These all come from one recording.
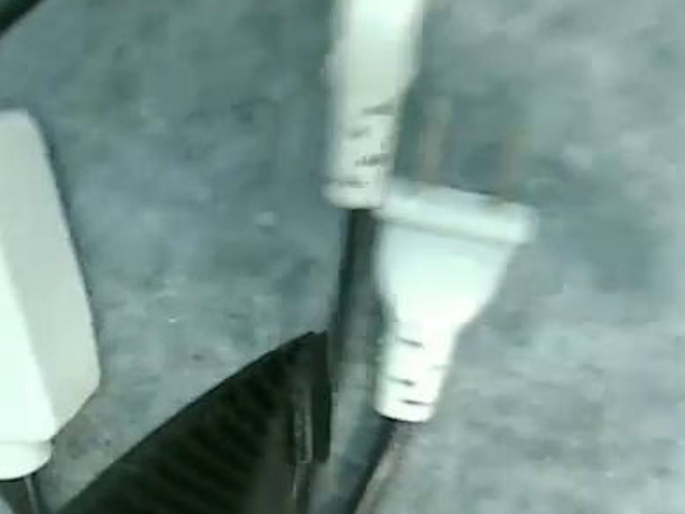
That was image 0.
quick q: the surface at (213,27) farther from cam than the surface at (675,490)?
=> No.
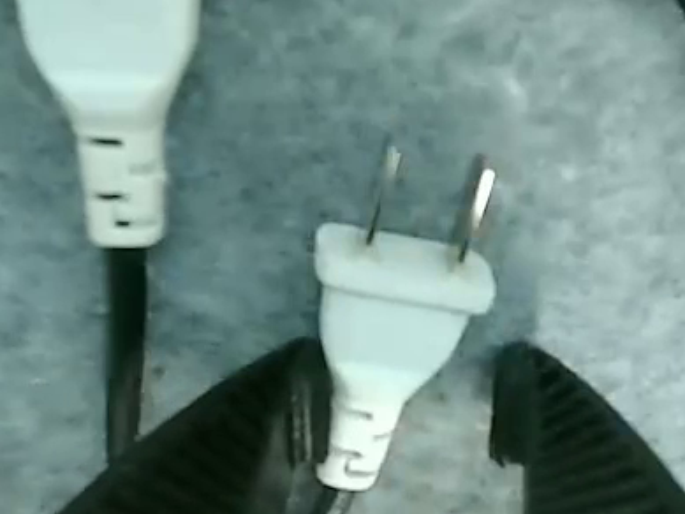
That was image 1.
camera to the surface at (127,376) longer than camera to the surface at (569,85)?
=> Yes.
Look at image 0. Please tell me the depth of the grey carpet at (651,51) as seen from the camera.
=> 11.4 cm.
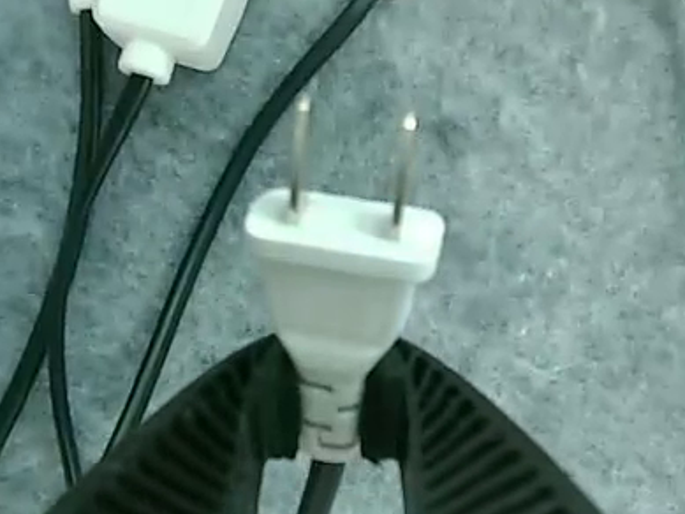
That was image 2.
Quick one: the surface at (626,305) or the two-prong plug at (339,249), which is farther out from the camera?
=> The surface at (626,305).
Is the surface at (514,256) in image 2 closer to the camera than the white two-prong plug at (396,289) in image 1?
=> No.
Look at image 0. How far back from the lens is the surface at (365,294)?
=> 13.4 cm.
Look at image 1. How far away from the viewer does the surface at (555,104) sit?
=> 10.8 cm.
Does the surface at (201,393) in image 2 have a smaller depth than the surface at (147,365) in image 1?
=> Yes.
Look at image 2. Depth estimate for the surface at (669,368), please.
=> 19.4 cm.
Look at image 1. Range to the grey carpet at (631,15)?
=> 10.2 cm.
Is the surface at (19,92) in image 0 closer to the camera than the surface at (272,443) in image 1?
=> No.
